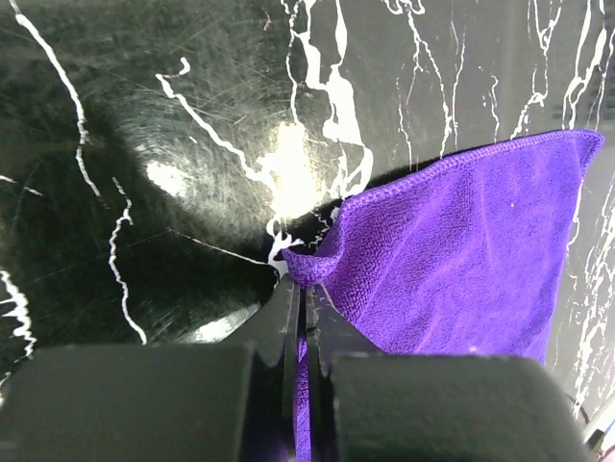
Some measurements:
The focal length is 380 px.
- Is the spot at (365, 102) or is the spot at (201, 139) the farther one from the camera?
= spot at (365, 102)
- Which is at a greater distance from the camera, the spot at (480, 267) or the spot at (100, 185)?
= spot at (480, 267)
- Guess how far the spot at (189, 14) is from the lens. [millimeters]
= 105
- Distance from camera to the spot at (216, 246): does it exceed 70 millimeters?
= Yes.
